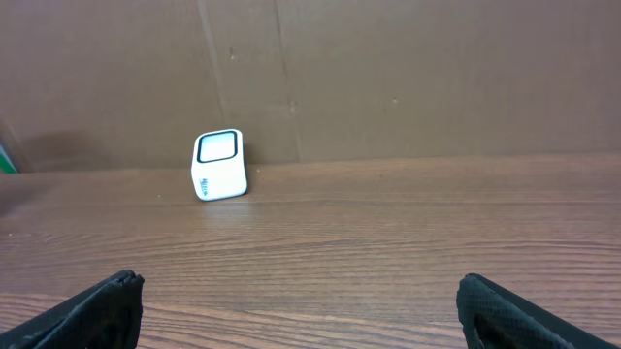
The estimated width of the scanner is 9.1 centimeters.
